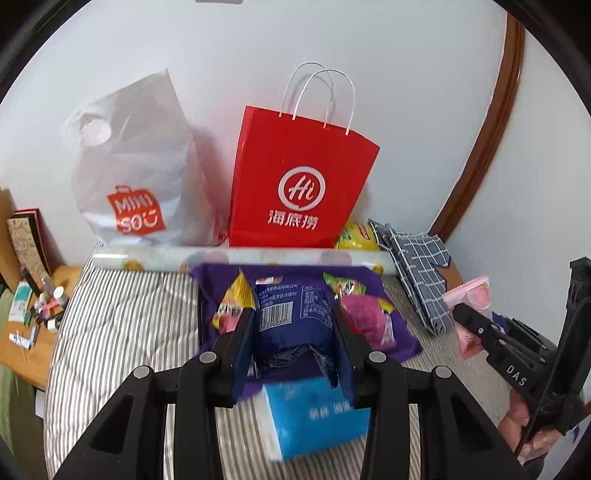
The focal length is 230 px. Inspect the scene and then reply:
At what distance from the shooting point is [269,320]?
0.106 meters

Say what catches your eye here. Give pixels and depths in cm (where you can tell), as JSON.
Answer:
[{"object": "pink packet", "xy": [471, 299], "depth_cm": 15.9}, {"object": "cluttered wooden side table", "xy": [26, 332]}, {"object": "dark blue snack packet", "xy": [294, 321], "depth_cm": 10.2}, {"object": "striped bed", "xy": [122, 332], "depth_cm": 24.3}, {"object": "blue tissue pack", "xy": [314, 417], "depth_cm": 18.6}, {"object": "white plastic bag", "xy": [137, 174], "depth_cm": 24.1}]

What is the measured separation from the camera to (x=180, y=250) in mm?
341

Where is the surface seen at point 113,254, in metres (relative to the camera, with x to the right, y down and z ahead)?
(-0.299, -0.004, 0.294)

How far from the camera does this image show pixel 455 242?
0.634 metres

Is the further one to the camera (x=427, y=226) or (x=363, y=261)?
(x=427, y=226)

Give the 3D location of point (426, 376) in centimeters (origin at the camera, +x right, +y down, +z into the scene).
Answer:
(5.2, 4.6, 6.8)

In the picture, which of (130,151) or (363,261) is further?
(363,261)

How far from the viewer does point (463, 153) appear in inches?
19.67

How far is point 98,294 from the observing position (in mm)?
266

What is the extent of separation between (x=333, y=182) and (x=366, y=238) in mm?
214

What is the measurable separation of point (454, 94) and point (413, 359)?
2.129ft

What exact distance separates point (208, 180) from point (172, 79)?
229 mm

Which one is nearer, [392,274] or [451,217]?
[392,274]

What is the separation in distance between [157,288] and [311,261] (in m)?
0.277

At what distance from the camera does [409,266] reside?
1.491ft

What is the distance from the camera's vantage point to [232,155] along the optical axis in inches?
15.99

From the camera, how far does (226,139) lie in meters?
0.380
